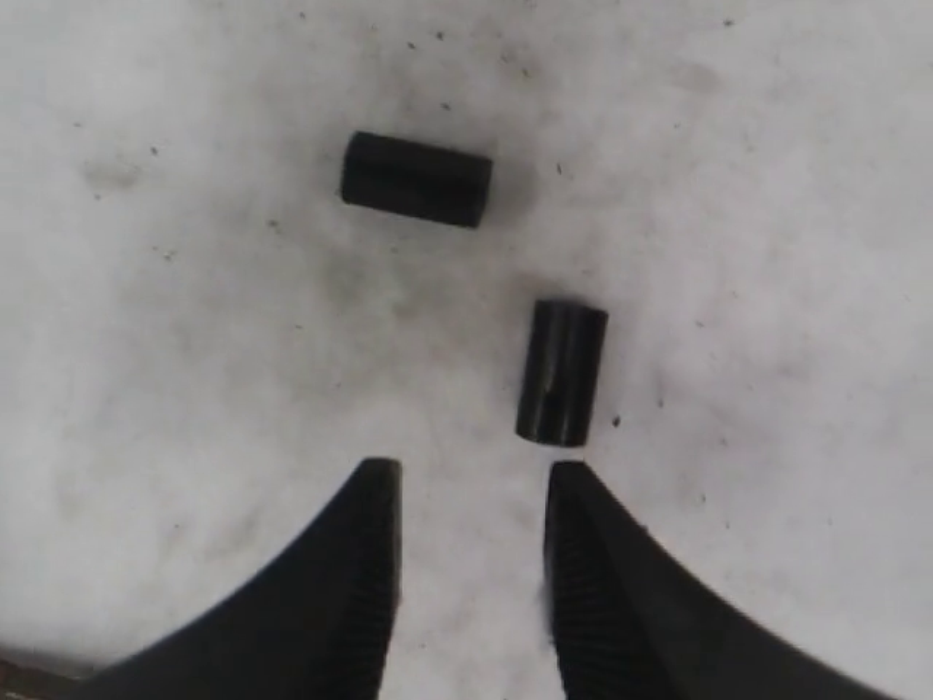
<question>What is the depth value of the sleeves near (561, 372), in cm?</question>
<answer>It's roughly 17.0 cm from the lens.</answer>
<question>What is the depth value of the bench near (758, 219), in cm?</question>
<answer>It's roughly 17.9 cm from the lens.</answer>
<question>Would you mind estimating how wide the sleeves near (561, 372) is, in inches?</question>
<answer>Roughly 0.7 in.</answer>
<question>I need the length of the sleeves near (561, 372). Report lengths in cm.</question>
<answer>close to 3.4 cm</answer>
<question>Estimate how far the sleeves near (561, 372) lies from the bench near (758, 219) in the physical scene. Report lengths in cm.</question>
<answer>Best guess: 6.3 cm.</answer>
